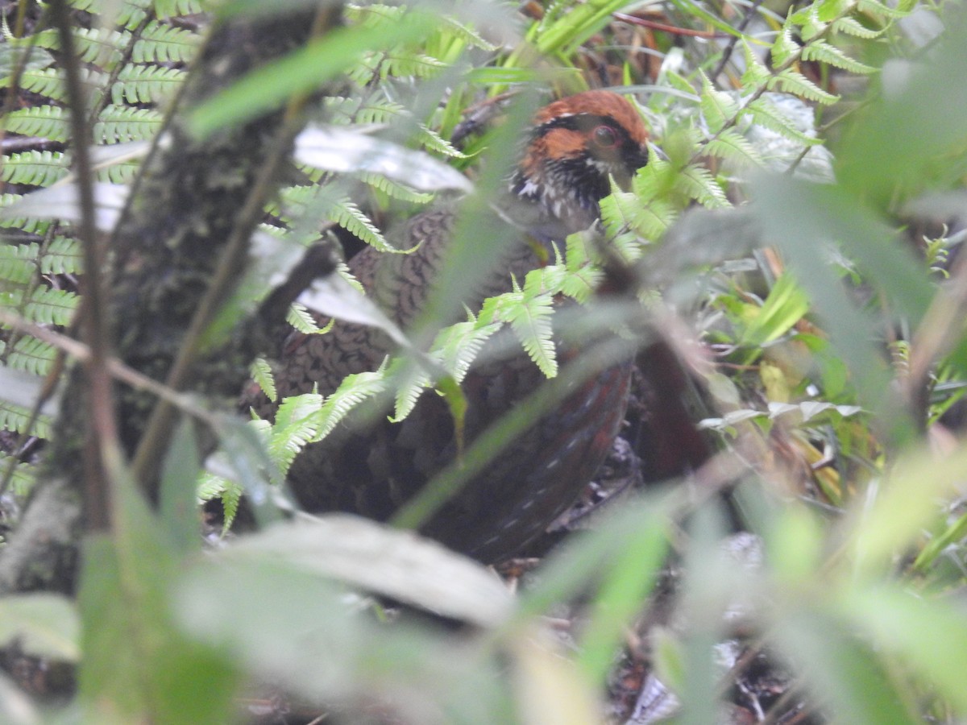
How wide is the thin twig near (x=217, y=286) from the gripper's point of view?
0.7 cm
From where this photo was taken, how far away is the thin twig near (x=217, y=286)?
58.1 cm
